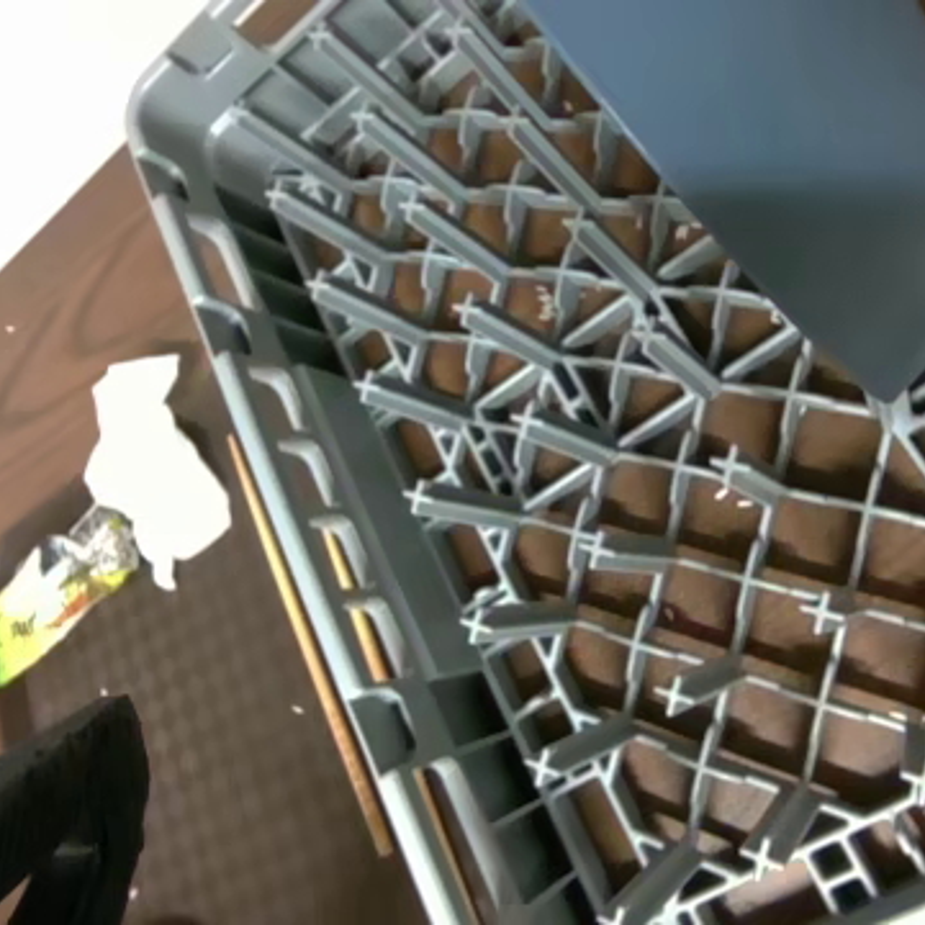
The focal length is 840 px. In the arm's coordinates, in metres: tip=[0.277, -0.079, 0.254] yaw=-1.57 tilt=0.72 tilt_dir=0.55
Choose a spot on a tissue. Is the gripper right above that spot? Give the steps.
Tissue: at (152, 479)
Where the gripper would land: (829, 652)
Error right in the image ≈ -0.368 m
Error up in the image ≈ 0.085 m
Image right, in the arm's axes = (cos(yaw), sin(yaw)) = (cos(-1.57), sin(-1.57)) = (0.001, -1.000)
Image up, in the arm's axes = (-sin(yaw), cos(yaw)) = (1.000, 0.001)
Move = error right × image right + error up × image up = -0.368 × (0.001, -1.000) + 0.085 × (1.000, 0.001) = (0.085, 0.368) m
New position = tip + move = (0.277, -0.079) + (0.085, 0.368) = (0.362, 0.289) m
Length of the move = √(0.085² + 0.368²) = 0.378 m
Lined up (within 0.02 m)? 0.378 ≥ 0.02, so no
